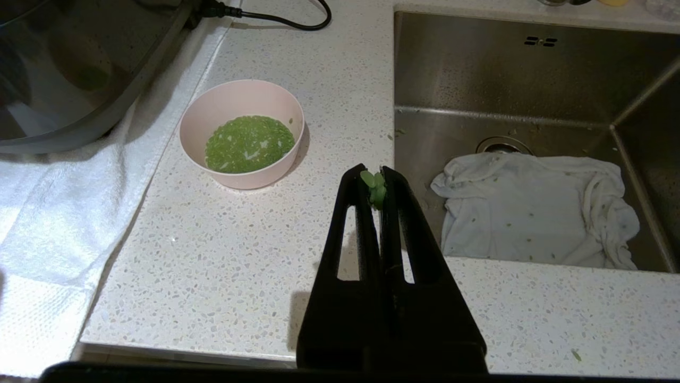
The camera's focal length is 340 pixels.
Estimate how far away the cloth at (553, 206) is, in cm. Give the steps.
Actual span ≈ 30.2 cm
Edge pixels: (442, 198), (636, 213)
Span in pixels = √((636 - 442)² + (213 - 198)²) = 195 px
Distance = focal length · actual span / span in pixels = 340 · 30.2 / 195 = 52.7 cm
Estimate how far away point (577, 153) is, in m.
0.60
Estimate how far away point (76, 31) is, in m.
0.26
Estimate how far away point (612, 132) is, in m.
0.62
